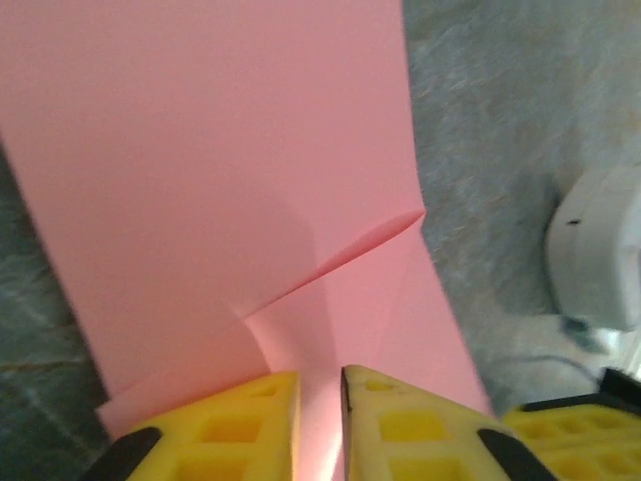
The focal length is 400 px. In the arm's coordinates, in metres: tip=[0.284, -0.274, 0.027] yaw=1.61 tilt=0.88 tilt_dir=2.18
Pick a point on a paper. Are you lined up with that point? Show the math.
Paper: pixel (212, 152)
Where the gripper would land if lowered straight down: (283, 373)
Gap right in the image: about -0.020 m
Gap up in the image: about 0.056 m
Image right, in the arm's axes = (cos(yaw), sin(yaw)) = (cos(1.61), sin(1.61)) = (-0.039, 0.999)
Image up, in the arm's axes = (-sin(yaw), cos(yaw)) = (-0.999, -0.039)
Move = gap right * image right + gap up * image up = -0.020 * (-0.039, 0.999) + 0.056 * (-0.999, -0.039) = (-0.055, -0.022) m
Target = tip + move = (0.284, -0.274) + (-0.055, -0.022) = (0.229, -0.296) m
Distance to move = sqrt((-0.055)^2 + (-0.022)^2) = 0.059 m
Lined up (within 0.02 m)? 0.059 >= 0.02, so no
